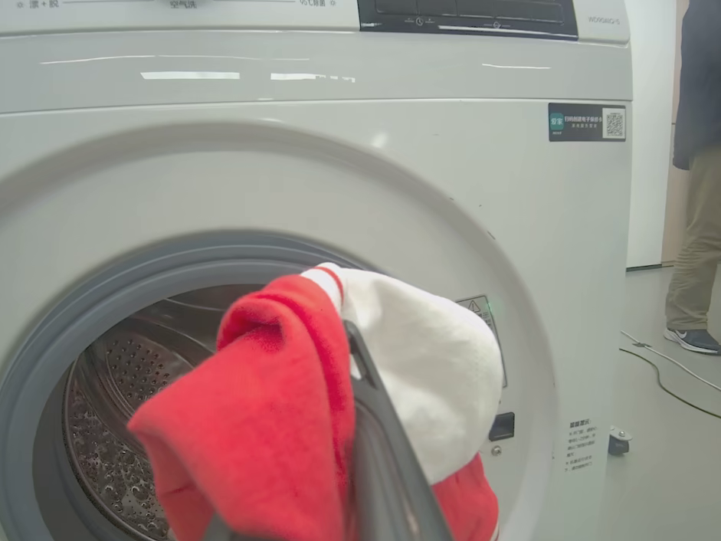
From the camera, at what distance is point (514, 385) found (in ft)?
0.874

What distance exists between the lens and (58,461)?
226 mm

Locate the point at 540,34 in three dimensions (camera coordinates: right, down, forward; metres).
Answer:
(0.106, -0.139, 0.234)

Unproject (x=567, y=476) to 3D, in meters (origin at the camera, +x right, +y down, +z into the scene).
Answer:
(0.152, 0.151, 0.278)

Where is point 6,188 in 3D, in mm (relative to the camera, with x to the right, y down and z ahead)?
(-167, -39, 157)

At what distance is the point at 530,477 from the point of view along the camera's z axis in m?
0.279

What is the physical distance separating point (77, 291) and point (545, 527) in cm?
35.8

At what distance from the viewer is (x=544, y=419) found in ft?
0.886

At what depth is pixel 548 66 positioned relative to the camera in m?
0.236

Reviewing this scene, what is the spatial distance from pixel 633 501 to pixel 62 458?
113.1 cm

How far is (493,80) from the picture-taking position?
22.4 cm

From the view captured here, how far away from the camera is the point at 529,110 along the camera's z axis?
0.233 metres

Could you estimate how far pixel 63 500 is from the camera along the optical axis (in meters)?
0.224

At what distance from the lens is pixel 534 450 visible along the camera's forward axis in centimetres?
27.7
